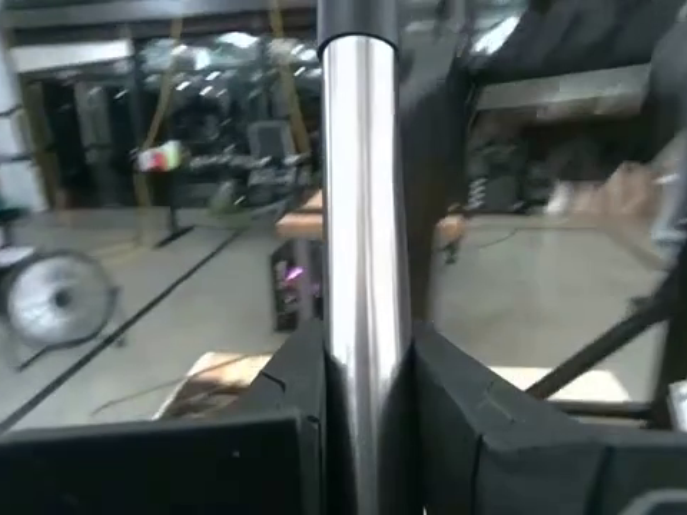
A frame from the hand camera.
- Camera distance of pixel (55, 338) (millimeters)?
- 2560 mm
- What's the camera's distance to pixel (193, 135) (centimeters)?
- 495.8 cm
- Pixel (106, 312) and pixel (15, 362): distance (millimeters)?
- 553 mm
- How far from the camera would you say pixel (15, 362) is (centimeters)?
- 255.3 cm
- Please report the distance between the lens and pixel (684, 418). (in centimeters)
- 61.8 cm
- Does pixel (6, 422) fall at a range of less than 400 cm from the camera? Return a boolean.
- True
